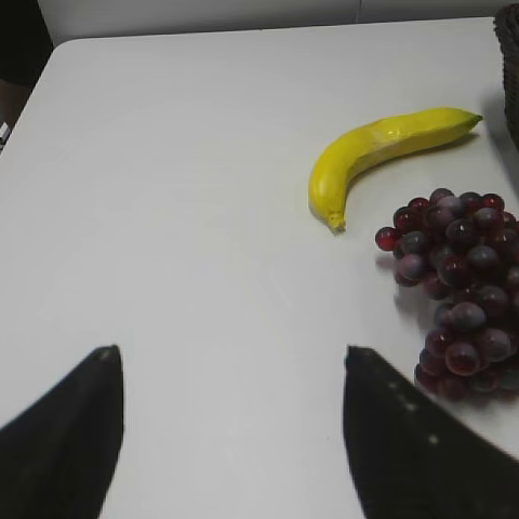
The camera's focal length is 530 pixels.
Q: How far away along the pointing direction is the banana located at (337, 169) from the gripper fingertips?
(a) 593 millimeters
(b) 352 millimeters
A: b
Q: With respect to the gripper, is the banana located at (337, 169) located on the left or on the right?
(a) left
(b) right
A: b
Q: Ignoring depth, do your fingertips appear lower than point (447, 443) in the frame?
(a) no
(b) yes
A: a
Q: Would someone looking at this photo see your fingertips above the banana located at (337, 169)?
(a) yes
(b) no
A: b
